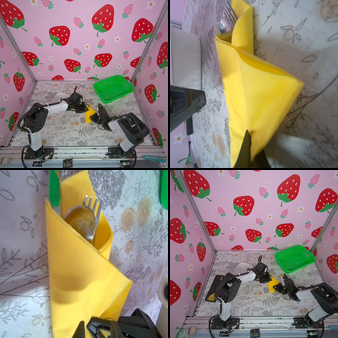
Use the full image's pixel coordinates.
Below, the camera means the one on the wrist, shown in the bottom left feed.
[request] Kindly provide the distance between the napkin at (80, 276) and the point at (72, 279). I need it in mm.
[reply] 7 mm
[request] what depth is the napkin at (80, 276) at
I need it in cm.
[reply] 10.3 cm
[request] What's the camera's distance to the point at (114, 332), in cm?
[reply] 7.6 cm
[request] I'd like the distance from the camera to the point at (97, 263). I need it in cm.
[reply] 10.3 cm
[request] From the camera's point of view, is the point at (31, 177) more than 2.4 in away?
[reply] yes
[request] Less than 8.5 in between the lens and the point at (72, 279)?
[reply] yes
